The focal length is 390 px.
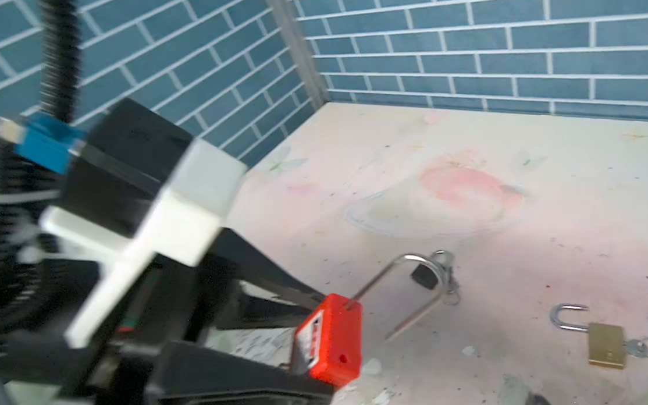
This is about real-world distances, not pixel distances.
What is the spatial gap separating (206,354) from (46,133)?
0.096 metres

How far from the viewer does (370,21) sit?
76.0 cm

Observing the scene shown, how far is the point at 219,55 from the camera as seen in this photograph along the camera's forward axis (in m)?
0.832

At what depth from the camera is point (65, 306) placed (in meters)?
0.191

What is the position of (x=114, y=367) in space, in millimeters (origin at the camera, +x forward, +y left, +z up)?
(174, 79, -60)

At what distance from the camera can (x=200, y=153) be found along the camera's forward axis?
0.146 meters

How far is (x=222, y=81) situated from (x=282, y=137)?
18.1 centimetres

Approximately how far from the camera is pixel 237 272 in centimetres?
21.5

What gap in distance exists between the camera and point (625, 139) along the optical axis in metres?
0.471

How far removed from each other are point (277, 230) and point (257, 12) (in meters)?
0.477

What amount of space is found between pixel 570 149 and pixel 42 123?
22.28 inches

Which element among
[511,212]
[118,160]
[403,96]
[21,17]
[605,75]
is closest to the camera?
[118,160]

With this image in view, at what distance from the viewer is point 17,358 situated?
187 millimetres

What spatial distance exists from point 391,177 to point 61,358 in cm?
50.1

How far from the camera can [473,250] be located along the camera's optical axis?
1.490 feet

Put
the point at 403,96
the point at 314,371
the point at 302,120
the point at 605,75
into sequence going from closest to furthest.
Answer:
the point at 314,371 → the point at 605,75 → the point at 403,96 → the point at 302,120

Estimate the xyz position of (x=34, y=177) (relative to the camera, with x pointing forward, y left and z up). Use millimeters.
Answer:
(155, 94, 8)

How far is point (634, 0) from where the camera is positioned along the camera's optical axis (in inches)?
17.02

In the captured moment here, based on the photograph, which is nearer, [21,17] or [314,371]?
[314,371]

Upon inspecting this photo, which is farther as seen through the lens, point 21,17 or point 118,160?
point 21,17

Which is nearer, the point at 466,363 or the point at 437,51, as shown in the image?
the point at 466,363

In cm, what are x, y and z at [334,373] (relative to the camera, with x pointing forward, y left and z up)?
(18.9, -0.6, -7.5)

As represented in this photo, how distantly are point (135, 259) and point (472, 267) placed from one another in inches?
14.73
